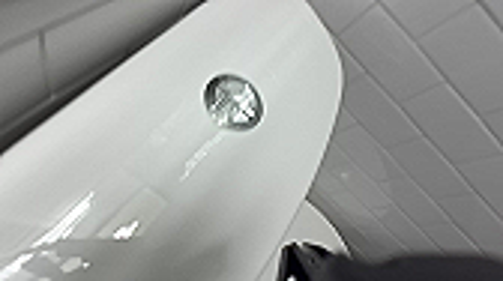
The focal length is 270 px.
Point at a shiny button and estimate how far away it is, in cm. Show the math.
Location: (235, 100)
Opposite edges: (211, 81), (254, 123)
Apparent size = sqrt((254 - 211)^2 + (123 - 81)^2) = 60 px
Physical size: about 5.4 cm
Depth = focal length * physical size / apparent size = 270 * 5.4 / 60 = 24.3 cm
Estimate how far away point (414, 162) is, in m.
0.490
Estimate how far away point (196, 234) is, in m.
0.196
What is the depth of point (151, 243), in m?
0.182
